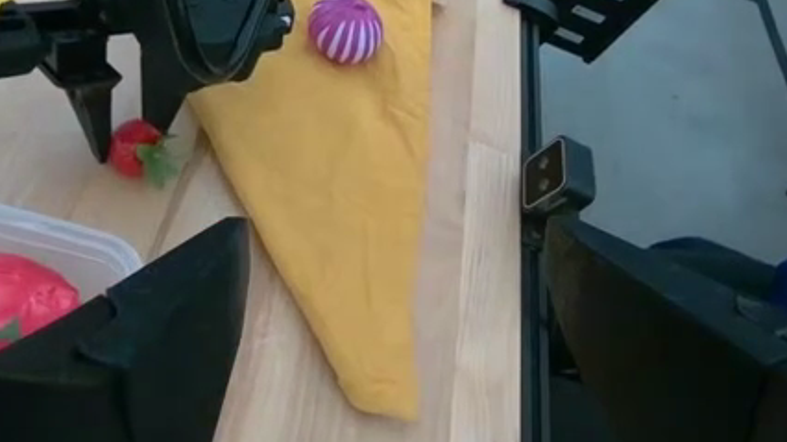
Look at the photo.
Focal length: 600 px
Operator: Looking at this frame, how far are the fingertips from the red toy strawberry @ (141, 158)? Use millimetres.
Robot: 263
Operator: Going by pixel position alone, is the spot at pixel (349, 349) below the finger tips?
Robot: yes
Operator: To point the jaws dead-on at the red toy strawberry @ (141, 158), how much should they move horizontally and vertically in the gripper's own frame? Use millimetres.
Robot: left 129, then down 68
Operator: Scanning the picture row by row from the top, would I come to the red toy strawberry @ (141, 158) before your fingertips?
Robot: yes
